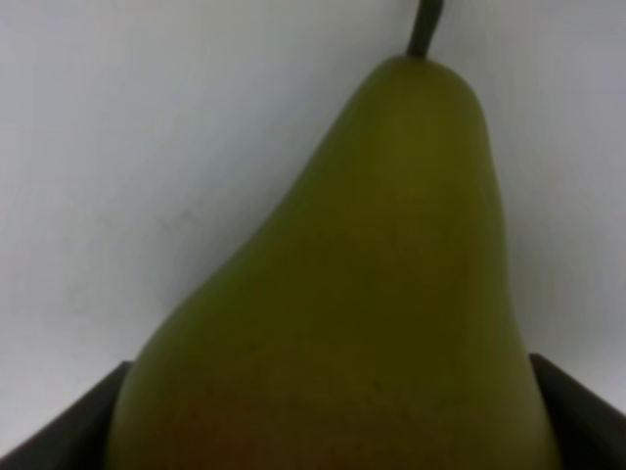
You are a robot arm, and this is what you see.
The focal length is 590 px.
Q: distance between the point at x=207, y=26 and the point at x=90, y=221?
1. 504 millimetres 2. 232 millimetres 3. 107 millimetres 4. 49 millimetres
4
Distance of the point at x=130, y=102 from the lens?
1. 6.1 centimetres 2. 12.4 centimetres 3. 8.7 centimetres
2
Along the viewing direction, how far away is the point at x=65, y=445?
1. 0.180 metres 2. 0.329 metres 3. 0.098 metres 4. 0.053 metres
3
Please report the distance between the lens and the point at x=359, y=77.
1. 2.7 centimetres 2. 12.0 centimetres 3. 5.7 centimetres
2
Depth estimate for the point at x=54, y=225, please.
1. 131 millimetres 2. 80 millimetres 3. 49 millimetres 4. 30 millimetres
1
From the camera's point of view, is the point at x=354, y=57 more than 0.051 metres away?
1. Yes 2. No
1
